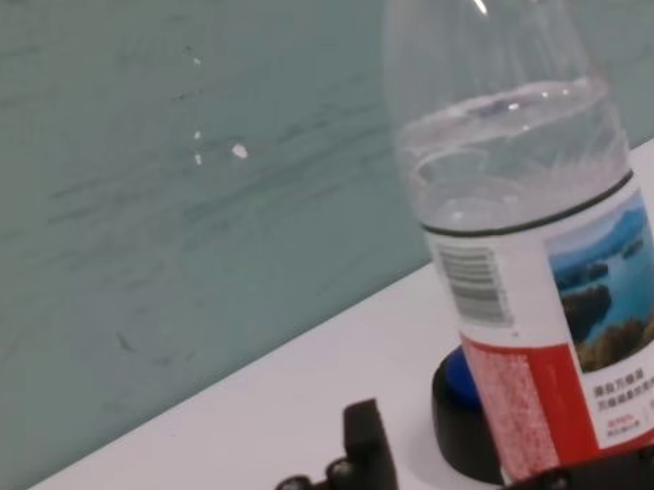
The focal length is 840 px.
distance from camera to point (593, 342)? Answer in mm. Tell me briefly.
About 232 mm from the camera.
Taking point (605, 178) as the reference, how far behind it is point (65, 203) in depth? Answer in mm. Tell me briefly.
238 mm.
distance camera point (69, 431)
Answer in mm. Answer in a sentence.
The camera is 478 mm from point (69, 431).
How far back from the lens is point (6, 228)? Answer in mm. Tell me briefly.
Looks like 449 mm.
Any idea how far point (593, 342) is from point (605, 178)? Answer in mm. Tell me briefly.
approx 45 mm
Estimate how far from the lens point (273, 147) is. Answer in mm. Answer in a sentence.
I'd say 521 mm.
